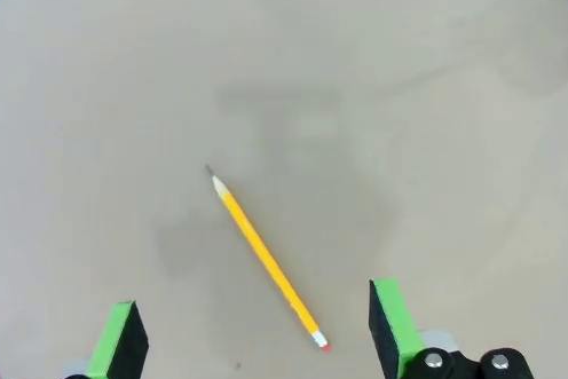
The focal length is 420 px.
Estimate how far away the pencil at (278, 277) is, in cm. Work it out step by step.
Real size ≈ 16.4 cm
Endpoints: (206, 167), (326, 350)
Apparent size = √((326 - 206)² + (350 - 167)²) = 219 px
Distance from the camera = focal length · real size / apparent size = 420 · 16.4 / 219 = 31.5 cm
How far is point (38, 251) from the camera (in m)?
0.319
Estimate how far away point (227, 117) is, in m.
0.290
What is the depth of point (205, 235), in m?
0.299
